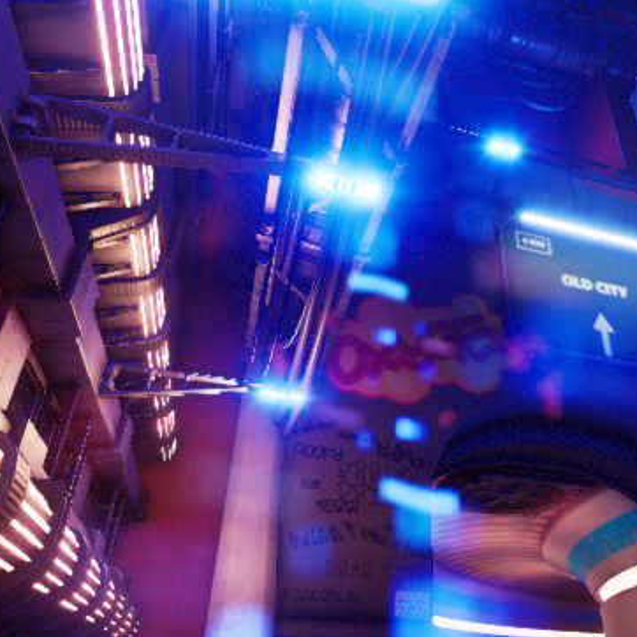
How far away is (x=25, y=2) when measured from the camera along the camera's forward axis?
5719 millimetres

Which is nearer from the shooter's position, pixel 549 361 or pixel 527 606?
pixel 549 361

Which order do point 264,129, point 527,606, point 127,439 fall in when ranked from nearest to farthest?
point 127,439 < point 264,129 < point 527,606

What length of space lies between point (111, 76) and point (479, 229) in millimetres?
16401

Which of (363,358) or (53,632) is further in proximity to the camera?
(363,358)

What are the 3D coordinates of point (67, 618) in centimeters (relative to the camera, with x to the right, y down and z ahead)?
(-356, 437, 830)

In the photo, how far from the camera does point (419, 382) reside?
1713 cm

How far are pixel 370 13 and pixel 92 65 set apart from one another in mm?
3633

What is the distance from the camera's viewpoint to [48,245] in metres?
6.52

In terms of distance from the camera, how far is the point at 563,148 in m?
43.7

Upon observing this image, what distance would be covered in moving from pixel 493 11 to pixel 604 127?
11.1 meters

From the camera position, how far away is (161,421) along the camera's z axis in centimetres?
1434

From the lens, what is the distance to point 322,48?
26.3 feet

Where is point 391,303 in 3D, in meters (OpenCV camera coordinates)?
(2.53, -0.42, 18.62)

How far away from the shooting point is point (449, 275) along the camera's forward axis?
1979cm

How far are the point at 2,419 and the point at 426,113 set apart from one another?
1554 centimetres

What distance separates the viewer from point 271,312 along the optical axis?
576 inches

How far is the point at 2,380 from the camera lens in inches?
271

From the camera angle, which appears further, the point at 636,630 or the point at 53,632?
the point at 636,630

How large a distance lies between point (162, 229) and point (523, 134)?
38.1m

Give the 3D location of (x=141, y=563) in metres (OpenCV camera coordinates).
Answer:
(-4.53, 6.50, 14.96)

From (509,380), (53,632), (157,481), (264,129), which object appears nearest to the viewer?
(53,632)

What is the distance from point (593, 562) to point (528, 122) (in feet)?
109
